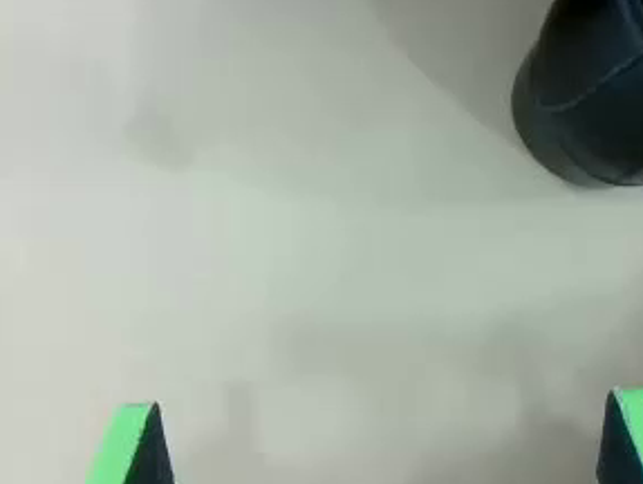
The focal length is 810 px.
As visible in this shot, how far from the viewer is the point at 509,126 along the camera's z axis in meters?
0.273

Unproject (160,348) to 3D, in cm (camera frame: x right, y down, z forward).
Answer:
(-5.2, 3.5, 25.8)

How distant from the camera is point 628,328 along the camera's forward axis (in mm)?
272

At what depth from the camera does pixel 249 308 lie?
10.29 inches

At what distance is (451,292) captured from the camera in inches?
10.53

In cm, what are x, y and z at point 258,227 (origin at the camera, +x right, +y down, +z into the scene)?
(-2.0, -0.5, 26.4)

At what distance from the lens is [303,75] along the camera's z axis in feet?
0.882

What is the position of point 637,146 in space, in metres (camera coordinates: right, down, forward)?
(0.092, -0.027, 0.223)

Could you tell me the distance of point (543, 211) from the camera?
0.272 m

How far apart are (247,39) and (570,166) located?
116 millimetres

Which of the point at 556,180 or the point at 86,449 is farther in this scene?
the point at 556,180

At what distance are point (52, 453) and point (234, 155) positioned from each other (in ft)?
0.379

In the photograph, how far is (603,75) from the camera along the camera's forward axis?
0.211m

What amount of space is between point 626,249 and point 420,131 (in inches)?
3.34

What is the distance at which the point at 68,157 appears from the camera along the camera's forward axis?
260 mm

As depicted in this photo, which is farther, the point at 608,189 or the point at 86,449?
the point at 608,189

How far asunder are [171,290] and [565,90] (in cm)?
13.8

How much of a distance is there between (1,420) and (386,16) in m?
0.189

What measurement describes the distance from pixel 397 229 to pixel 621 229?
0.266ft

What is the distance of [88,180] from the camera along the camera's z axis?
0.260 m
